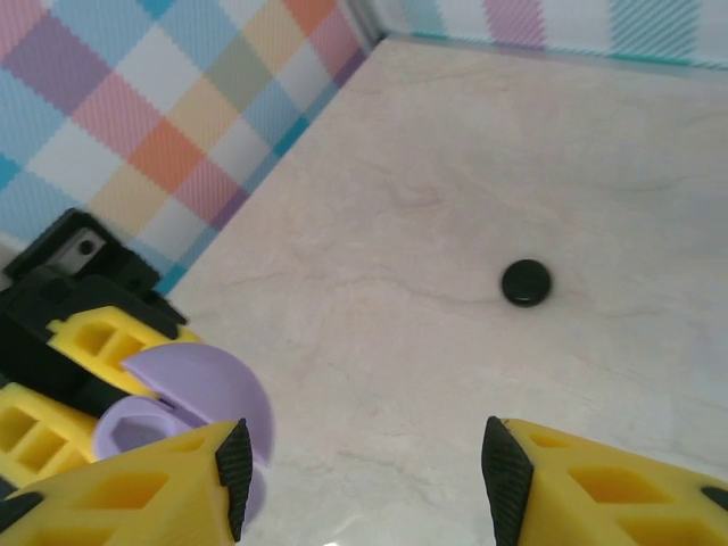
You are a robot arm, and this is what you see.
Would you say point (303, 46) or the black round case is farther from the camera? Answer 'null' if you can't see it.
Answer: point (303, 46)
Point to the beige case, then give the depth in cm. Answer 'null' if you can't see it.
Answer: null
